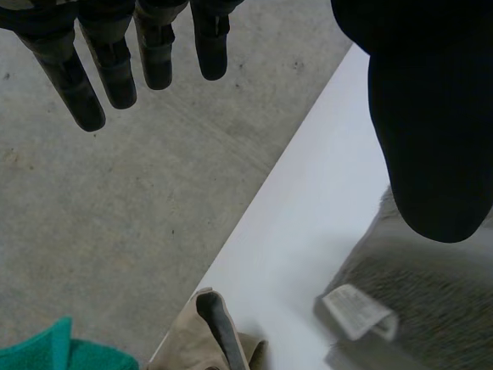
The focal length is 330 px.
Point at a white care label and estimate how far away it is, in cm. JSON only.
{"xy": [358, 313], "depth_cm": 25.1}
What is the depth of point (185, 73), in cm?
63.2
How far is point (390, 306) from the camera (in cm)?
23.0
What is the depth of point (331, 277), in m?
0.304
